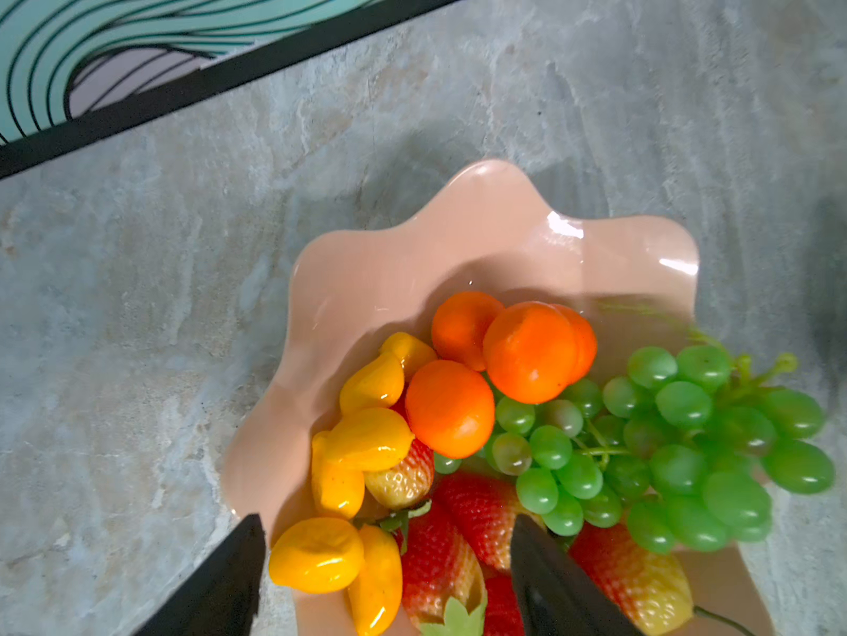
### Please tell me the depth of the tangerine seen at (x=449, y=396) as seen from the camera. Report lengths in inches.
Maybe 6.5in.

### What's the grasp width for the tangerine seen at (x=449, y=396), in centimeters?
Probably around 4.3cm.

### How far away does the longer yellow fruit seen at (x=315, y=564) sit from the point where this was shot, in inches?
About 5.7in.

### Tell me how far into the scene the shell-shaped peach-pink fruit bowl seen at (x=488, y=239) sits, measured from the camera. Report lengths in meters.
0.194m, roughly.

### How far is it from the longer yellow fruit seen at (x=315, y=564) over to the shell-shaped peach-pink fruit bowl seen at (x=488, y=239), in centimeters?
Approximately 16.6cm.

